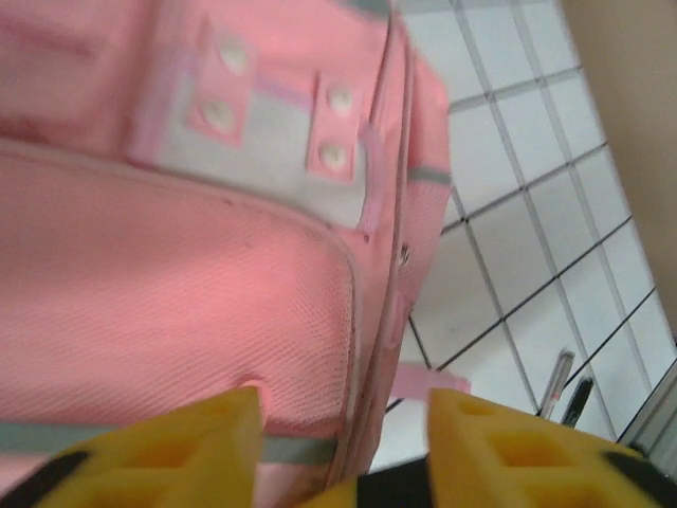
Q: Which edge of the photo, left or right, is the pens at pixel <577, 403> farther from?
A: Left
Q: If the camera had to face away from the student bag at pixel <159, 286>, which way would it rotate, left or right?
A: Right
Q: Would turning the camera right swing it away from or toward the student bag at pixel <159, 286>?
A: Away from
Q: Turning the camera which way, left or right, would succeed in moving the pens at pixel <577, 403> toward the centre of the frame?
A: Right
